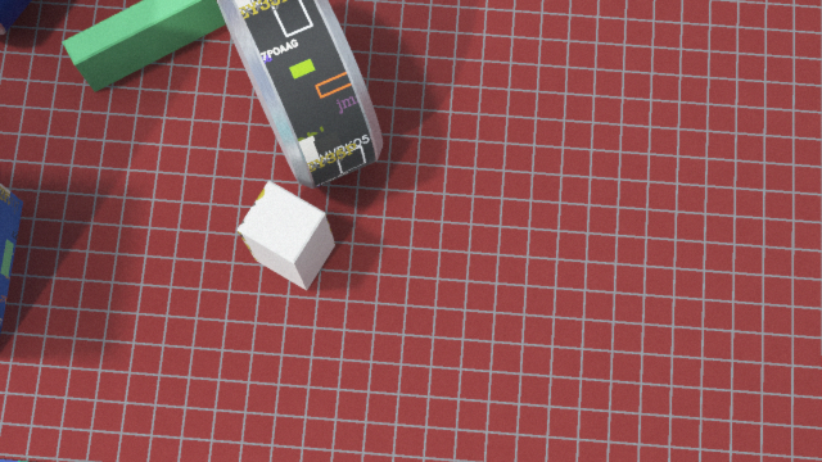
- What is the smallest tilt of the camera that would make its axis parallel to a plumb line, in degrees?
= 14
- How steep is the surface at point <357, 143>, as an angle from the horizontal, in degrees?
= 69
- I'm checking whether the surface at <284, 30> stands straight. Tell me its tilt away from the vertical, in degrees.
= 88
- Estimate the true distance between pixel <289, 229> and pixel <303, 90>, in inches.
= 2.0
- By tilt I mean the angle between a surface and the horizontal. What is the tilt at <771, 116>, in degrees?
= 0
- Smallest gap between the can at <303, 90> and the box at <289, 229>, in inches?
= 0.3
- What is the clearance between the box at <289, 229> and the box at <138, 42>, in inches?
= 3.4
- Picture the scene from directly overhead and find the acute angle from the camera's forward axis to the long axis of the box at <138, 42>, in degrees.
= 62
